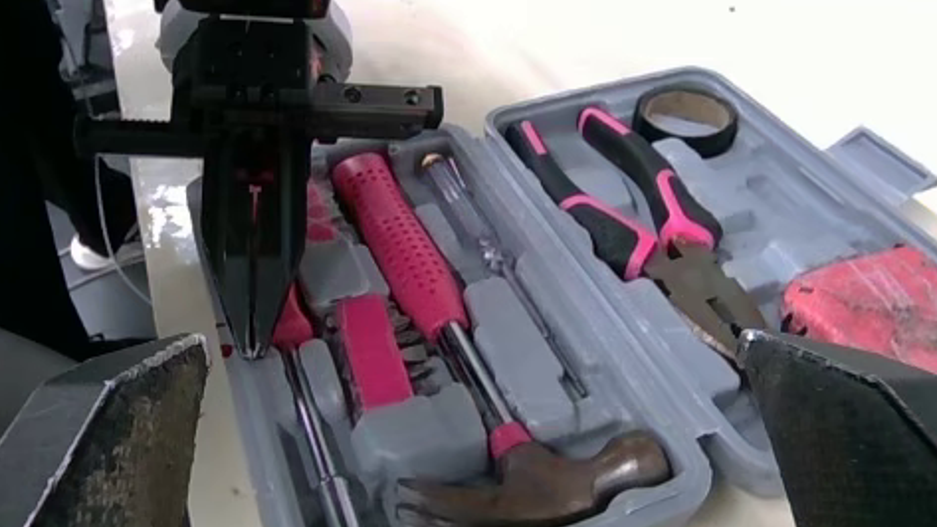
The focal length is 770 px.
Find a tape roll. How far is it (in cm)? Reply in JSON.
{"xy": [688, 113], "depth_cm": 33.9}
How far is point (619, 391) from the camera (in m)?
0.24
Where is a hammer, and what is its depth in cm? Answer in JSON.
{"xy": [543, 490], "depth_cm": 21.1}
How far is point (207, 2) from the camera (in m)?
0.20
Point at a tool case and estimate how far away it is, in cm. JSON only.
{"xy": [799, 207], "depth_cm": 29.5}
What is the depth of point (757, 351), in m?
0.10
